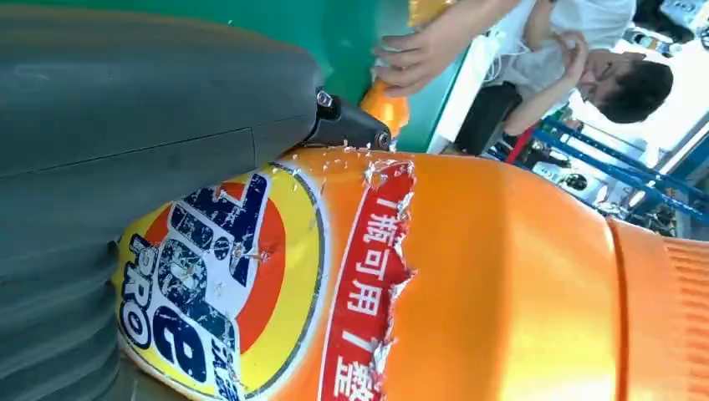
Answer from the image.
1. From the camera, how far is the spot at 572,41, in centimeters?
111.4 centimeters
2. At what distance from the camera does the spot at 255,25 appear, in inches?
12.9 inches
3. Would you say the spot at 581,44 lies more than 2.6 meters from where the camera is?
No
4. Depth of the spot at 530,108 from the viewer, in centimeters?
120.1 centimeters
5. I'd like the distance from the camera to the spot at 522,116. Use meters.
1.208 meters
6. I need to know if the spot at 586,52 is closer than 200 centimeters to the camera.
Yes
